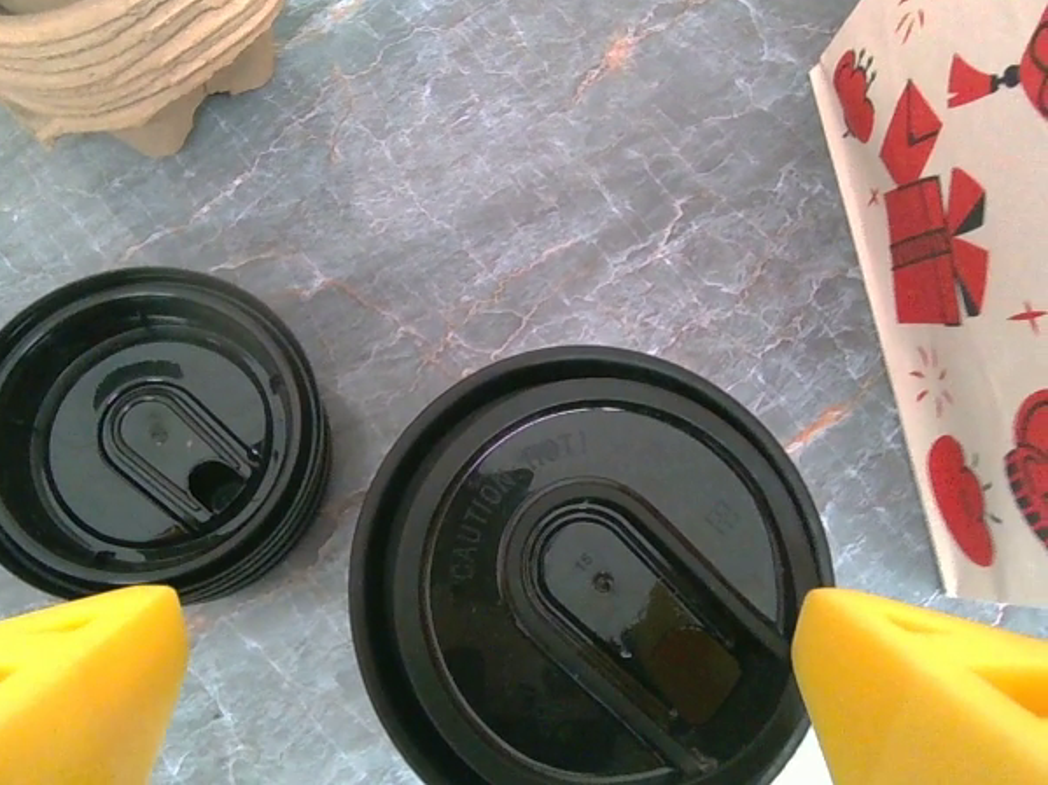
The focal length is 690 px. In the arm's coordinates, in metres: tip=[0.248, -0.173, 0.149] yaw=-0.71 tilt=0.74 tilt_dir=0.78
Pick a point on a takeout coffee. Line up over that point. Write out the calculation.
Takeout coffee: at (593, 567)
Going straight down, the gripper lands at: (480, 611)
Gap right in the picture ≈ 0.019 m
Gap up in the picture ≈ 0.007 m
Picture right, in the arm's axes = (cos(yaw), sin(yaw)) = (cos(-0.71), sin(-0.71)) = (0.758, -0.652)
Picture up, in the arm's axes = (-sin(yaw), cos(yaw)) = (0.652, 0.758)
Move = gap right × picture right + gap up × picture up = 0.019 × (0.758, -0.652) + 0.007 × (0.652, 0.758) = (0.019, -0.007) m
New position = tip + move = (0.248, -0.173) + (0.019, -0.007) = (0.267, -0.180) m
Distance to move = √(0.019² + (-0.007)²) = 0.02025 m
Lined up to begin with (within 0.02 m)? 0.02025 ≥ 0.02, so no
